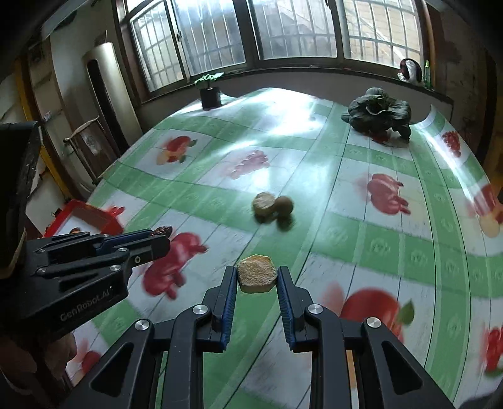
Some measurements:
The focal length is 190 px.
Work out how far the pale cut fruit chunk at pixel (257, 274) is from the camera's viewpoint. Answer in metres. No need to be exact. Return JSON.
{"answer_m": 0.12}
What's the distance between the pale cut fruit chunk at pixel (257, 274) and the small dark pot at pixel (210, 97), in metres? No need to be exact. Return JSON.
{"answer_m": 0.52}
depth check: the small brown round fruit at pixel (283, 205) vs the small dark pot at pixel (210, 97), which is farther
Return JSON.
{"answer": "small dark pot"}
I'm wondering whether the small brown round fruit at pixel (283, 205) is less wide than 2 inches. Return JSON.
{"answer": true}
